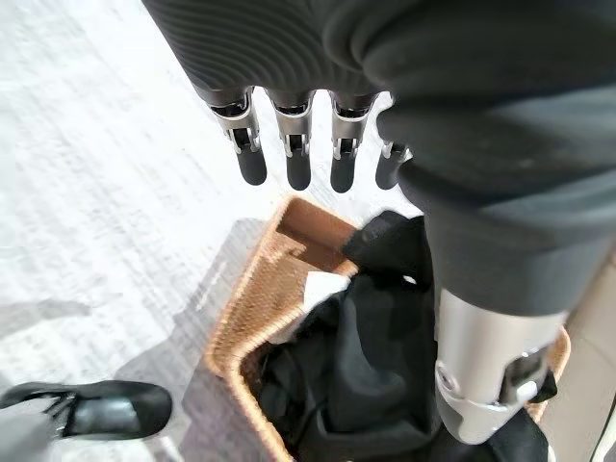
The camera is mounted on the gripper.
Q: Which one is deeper in the image, the surface at x=197, y=404 or the surface at x=176, y=39?
A: surface at x=197, y=404
Q: The surface at x=176, y=39 to the surface at x=197, y=404, how far in meters?
A: 0.488
Q: Okay, the surface at x=382, y=65 versus the surface at x=185, y=395: which one's closer to the camera?
A: surface at x=382, y=65
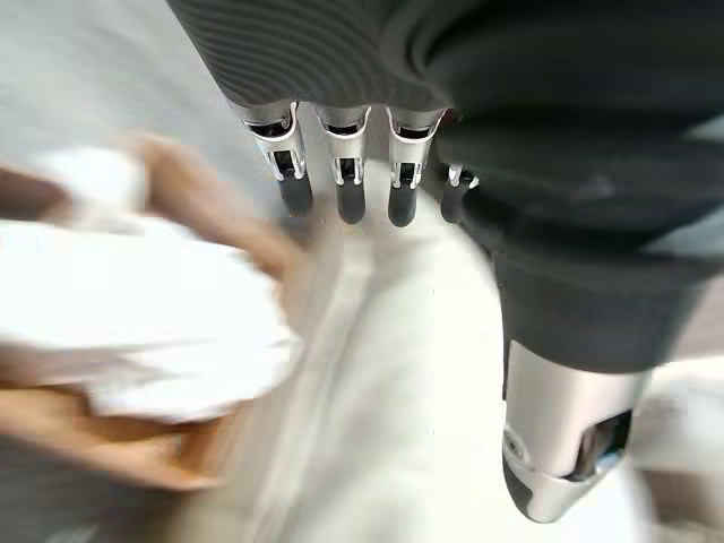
Q: The surface at x=701, y=89 to the surface at x=514, y=398, how far in meters?
A: 0.063
Q: Okay, the surface at x=637, y=135 versus the surface at x=514, y=398: which one's closer to the camera?
A: surface at x=637, y=135
